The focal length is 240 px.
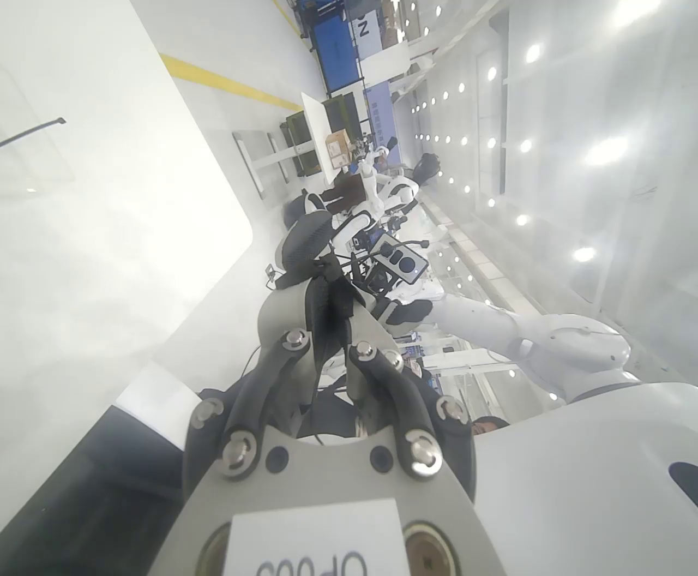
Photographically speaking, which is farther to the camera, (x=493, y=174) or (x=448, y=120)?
(x=448, y=120)

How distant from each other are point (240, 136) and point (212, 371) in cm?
167.8

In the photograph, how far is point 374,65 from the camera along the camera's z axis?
5.14 m

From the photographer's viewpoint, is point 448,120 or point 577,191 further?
point 448,120

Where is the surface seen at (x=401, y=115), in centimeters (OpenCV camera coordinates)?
(165.1, -431.6, 615.1)

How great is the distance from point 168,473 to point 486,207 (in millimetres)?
6765

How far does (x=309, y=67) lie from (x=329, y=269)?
19.025 ft

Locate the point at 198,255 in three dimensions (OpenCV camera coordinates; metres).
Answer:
(-0.234, -0.053, 0.413)

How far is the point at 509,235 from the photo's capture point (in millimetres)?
5158

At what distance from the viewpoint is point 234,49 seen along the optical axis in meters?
2.03

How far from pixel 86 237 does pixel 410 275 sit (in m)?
0.36

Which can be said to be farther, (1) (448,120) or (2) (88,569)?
(1) (448,120)

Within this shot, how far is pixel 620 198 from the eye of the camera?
306.5 cm

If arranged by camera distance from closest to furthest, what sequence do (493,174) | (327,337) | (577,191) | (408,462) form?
(408,462), (327,337), (577,191), (493,174)

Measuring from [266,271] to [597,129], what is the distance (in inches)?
177.77

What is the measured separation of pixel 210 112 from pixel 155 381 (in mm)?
1726

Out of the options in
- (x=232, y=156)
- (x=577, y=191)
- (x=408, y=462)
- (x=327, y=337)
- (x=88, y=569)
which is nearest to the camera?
(x=408, y=462)

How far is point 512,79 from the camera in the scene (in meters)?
4.13

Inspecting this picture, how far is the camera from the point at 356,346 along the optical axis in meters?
0.09

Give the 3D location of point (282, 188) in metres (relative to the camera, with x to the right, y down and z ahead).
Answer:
(-0.531, -0.975, 2.425)

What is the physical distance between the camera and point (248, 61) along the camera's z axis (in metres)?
2.22

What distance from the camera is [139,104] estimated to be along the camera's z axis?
367 millimetres

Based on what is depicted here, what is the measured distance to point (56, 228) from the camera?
9.69 inches
